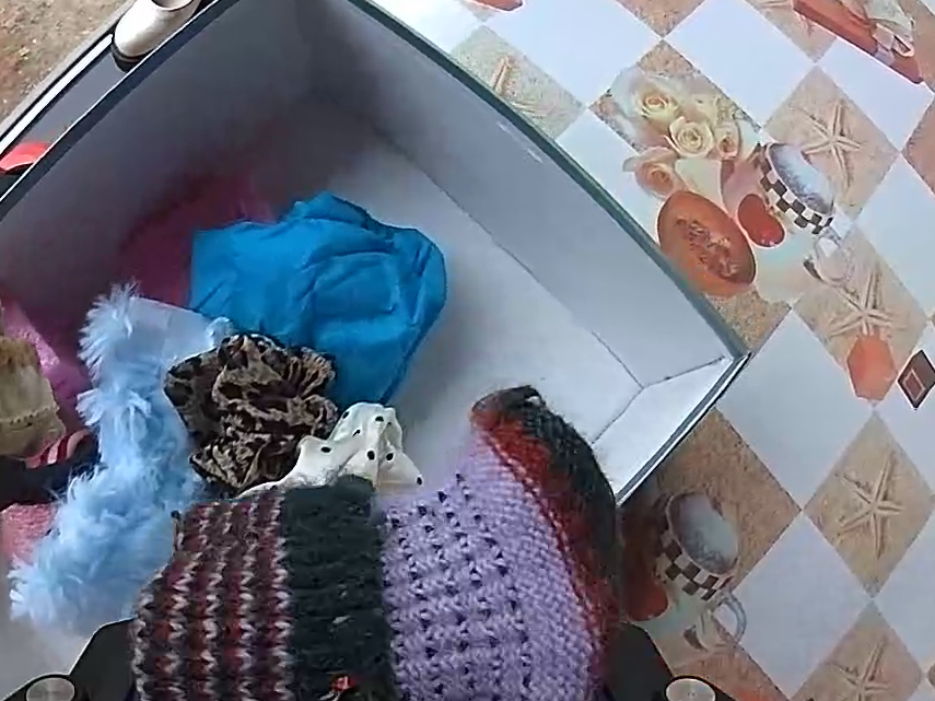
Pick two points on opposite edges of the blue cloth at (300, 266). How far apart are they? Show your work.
Real size ≈ 7.9 cm
Endpoints: (235, 223), (419, 345)
Size in pixels = √((419 − 235)² + (345 − 223)²) = 221 px
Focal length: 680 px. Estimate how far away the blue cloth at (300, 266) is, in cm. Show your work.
Depth = focal length × real size ÷ size in pixels = 680 × 7.9 ÷ 221 = 24.3 cm
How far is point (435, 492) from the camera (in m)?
0.092
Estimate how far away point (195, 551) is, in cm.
9.1
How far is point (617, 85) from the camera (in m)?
0.280
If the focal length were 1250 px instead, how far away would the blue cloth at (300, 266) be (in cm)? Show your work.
Depth = focal length × real size ÷ size in pixels = 1250 × 7.9 ÷ 221 = 44.7 cm
